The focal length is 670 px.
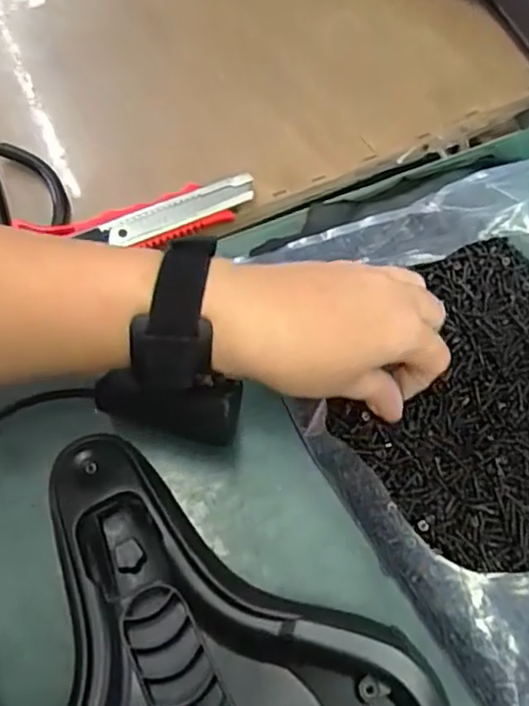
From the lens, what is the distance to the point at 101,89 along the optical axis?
1.609ft

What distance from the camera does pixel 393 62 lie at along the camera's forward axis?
49.4cm

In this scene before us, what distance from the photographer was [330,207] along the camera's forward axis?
1.454ft

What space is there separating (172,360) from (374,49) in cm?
33.4

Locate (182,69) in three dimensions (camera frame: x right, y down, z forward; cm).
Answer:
(-6.3, -22.0, 50.9)

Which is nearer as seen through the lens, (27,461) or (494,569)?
(494,569)

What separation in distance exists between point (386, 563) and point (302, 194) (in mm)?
243

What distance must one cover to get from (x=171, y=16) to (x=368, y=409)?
0.36 m

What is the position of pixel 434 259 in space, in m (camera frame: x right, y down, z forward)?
(0.103, -0.056, 0.393)

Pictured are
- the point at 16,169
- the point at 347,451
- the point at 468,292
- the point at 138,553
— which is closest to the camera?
the point at 138,553

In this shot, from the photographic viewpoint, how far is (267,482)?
0.38 metres

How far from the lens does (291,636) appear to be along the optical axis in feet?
0.93

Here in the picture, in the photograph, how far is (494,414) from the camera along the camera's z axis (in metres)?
0.38

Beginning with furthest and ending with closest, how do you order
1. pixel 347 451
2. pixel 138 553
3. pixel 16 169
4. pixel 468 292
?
pixel 16 169 > pixel 468 292 > pixel 347 451 > pixel 138 553

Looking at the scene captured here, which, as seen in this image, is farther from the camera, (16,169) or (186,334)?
(16,169)

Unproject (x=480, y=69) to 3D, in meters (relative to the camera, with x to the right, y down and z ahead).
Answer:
(0.162, -0.213, 0.483)

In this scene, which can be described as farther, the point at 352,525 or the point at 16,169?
the point at 16,169

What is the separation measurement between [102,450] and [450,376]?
20.1 cm

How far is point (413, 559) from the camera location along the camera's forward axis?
0.35 m

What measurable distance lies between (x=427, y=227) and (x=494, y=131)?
13.1cm

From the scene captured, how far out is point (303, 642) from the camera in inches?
11.12

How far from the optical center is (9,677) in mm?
338

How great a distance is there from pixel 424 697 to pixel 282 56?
44.7cm
